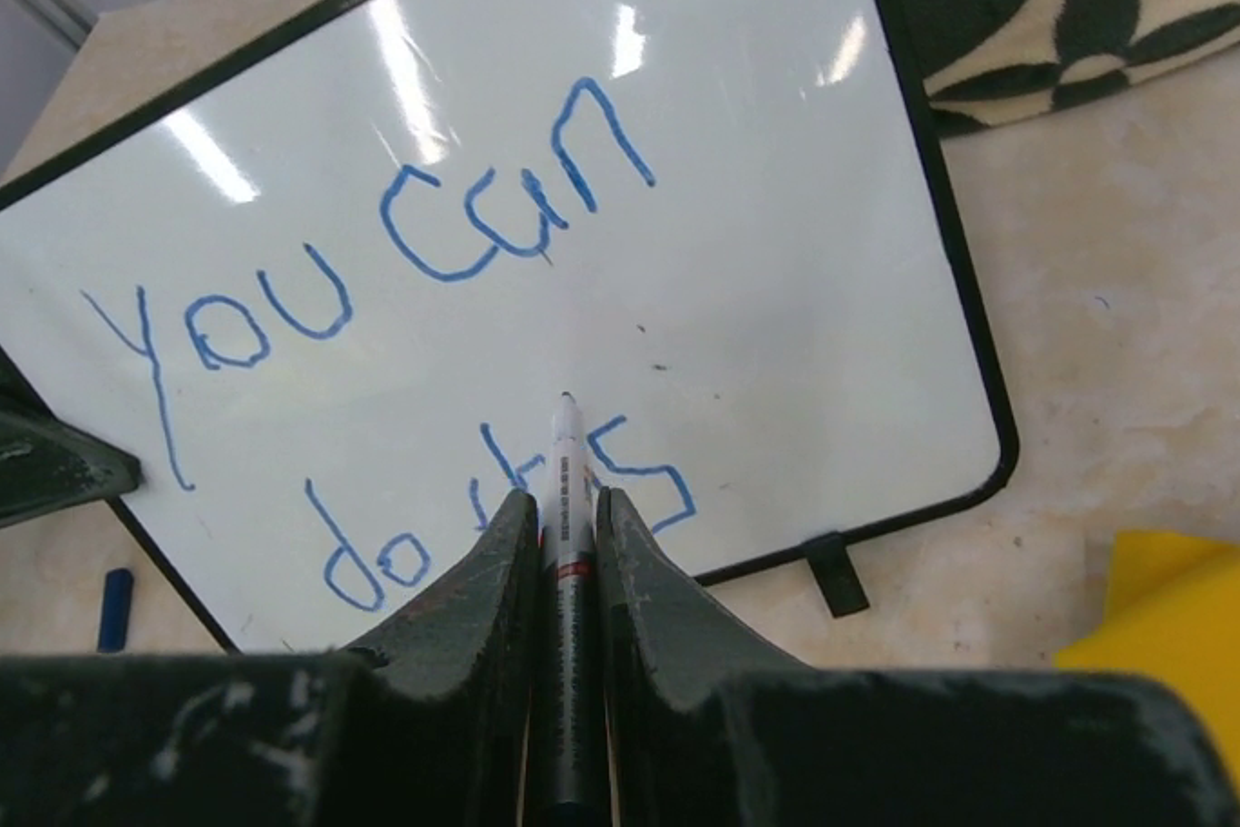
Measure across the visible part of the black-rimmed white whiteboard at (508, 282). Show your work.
Real size ≈ 28.9 cm
Opposite edges: (49, 405), (925, 171)
Size in the image = sqrt((925 - 49)^2 + (405 - 171)^2) = 907 px
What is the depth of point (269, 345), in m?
0.249
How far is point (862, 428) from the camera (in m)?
0.246
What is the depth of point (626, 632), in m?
0.083
